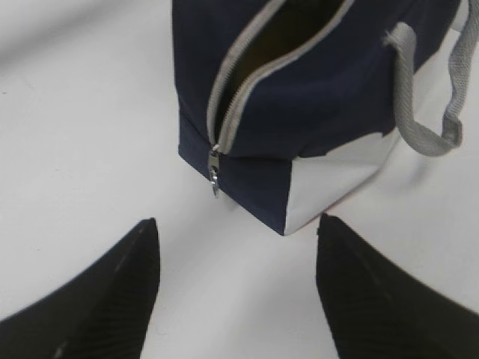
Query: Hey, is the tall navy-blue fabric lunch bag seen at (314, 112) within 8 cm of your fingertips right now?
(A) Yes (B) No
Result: (B)
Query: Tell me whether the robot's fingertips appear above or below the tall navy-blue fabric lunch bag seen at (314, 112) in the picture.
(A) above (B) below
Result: (B)
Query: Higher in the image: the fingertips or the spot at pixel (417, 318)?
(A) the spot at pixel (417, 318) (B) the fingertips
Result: (B)
